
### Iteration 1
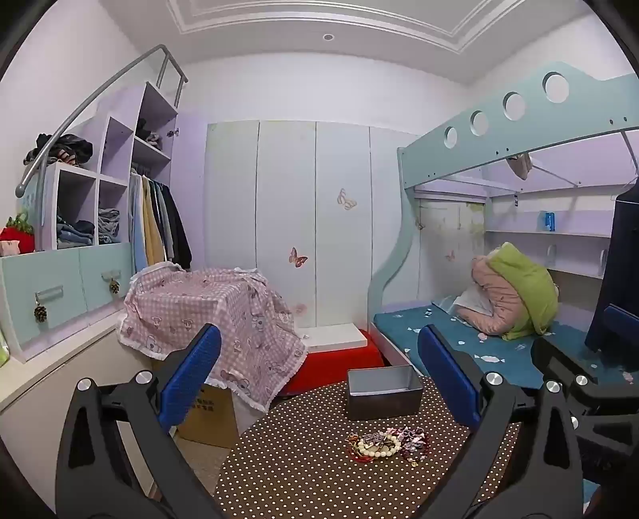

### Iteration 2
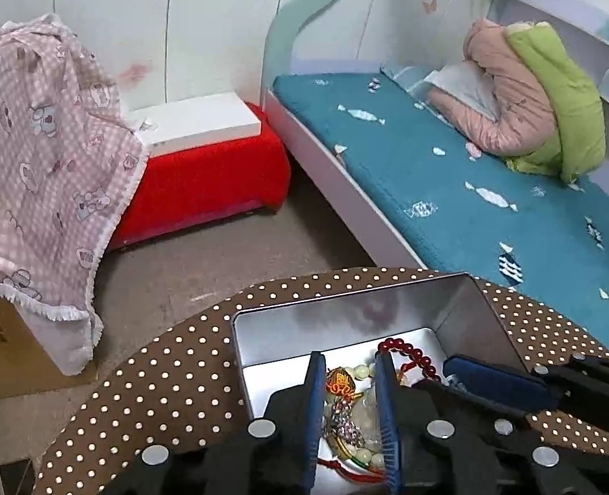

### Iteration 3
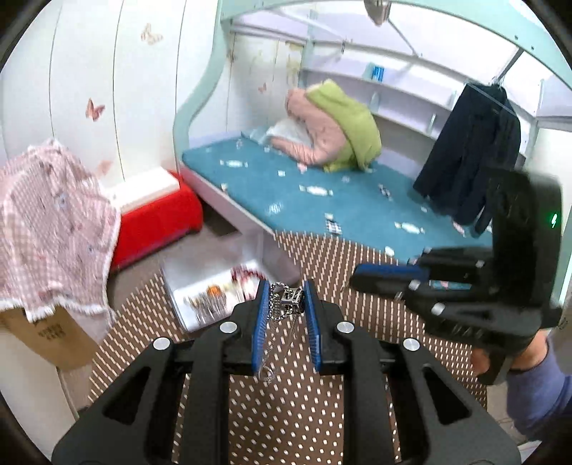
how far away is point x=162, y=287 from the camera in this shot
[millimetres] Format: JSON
{"estimate_mm": 271}
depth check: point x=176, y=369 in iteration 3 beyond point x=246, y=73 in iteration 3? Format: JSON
{"estimate": false}
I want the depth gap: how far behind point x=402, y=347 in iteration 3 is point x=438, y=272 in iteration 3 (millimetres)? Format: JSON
{"estimate_mm": 82}
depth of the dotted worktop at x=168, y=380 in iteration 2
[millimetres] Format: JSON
{"estimate_mm": 197}
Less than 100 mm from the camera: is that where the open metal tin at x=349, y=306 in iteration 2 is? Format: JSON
{"estimate": false}
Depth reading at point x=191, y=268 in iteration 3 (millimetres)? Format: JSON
{"estimate_mm": 254}
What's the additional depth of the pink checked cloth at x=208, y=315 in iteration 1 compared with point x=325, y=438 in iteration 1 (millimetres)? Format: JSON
{"estimate_mm": 491}
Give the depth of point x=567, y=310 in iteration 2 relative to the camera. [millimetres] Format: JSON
{"estimate_mm": 635}
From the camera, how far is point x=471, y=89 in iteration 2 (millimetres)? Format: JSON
{"estimate_mm": 1107}
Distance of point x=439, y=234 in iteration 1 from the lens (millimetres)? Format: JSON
{"estimate_mm": 1773}
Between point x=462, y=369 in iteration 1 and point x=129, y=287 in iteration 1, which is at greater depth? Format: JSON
{"estimate": "point x=129, y=287 in iteration 1"}
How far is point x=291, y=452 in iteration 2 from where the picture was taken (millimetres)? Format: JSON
{"estimate_mm": 71}
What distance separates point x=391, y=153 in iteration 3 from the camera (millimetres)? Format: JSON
{"estimate_mm": 1472}
